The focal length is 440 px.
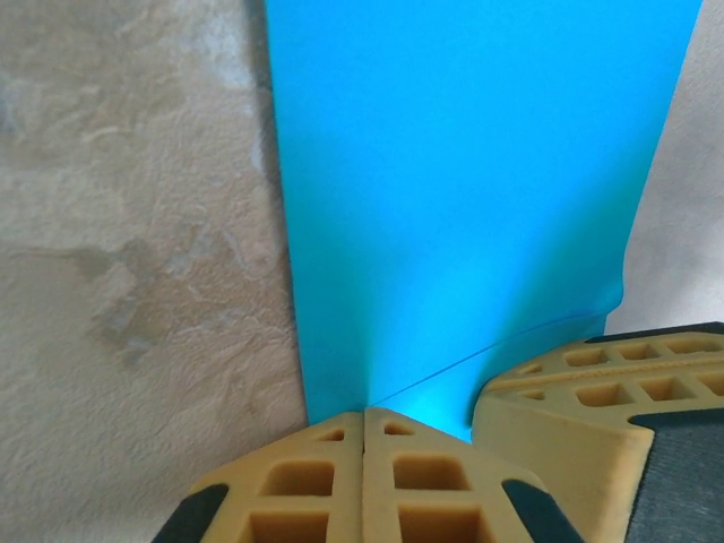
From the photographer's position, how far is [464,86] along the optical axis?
2.77 inches

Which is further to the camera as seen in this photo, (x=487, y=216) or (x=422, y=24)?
(x=487, y=216)

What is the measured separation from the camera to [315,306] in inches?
2.88

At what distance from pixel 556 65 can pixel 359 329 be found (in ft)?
0.196

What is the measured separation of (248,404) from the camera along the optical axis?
0.076m

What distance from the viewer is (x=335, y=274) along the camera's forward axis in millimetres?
73

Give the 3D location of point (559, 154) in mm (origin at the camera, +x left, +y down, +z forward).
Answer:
(-42, -23, 90)

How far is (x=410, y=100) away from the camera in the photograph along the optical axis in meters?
0.066

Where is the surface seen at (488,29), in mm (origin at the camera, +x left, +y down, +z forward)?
(-20, -37, 68)

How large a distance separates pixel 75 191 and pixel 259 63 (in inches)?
1.03

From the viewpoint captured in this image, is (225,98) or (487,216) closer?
(225,98)

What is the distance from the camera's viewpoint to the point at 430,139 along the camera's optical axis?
0.071m

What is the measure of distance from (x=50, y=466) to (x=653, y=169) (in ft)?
0.458

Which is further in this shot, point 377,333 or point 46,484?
point 377,333

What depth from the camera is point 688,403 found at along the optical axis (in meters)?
0.085

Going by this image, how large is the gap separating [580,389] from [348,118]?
3.18 inches

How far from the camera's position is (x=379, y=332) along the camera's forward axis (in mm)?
84

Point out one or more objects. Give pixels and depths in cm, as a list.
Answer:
- sheet [453, 169]: 7.7 cm
